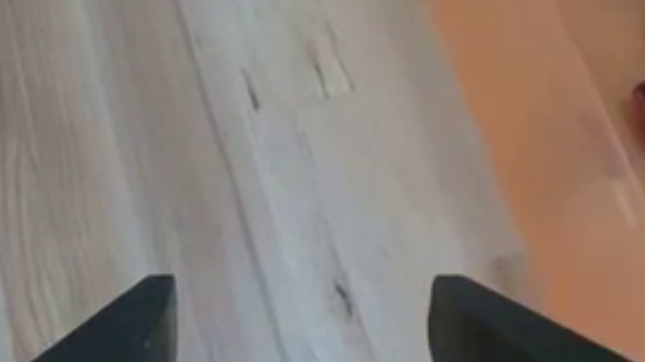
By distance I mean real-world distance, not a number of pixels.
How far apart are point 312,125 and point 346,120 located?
0.013 m

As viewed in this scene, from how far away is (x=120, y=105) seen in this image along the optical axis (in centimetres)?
25.5

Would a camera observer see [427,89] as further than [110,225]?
Yes

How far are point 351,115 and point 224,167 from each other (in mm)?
50

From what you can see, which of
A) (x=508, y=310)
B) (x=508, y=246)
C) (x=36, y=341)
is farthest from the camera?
(x=508, y=246)

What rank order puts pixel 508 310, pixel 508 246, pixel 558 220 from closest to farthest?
pixel 508 310
pixel 558 220
pixel 508 246

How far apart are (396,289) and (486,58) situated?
0.085 meters

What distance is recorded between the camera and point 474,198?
0.277 metres

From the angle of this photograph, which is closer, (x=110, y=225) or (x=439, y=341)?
(x=439, y=341)

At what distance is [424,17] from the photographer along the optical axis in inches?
11.93

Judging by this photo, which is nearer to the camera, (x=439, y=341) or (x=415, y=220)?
(x=439, y=341)

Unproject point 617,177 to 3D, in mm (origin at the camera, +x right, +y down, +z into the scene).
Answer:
(78, -1, 218)

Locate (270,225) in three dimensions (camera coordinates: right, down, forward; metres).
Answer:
(-0.018, 0.014, 0.253)

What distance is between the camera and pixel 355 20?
29.4 cm

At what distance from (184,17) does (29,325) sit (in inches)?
4.76

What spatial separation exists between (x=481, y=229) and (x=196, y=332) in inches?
4.11

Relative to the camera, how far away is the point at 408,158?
10.88 inches

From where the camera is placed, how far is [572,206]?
24.1 cm

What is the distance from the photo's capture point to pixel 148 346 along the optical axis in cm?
8.2

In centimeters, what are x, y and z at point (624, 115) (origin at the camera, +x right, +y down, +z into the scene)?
(11.3, -2.5, 30.7)

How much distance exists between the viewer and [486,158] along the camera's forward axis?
28.5 cm

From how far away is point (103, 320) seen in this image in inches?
3.44

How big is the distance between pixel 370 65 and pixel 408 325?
0.314 feet
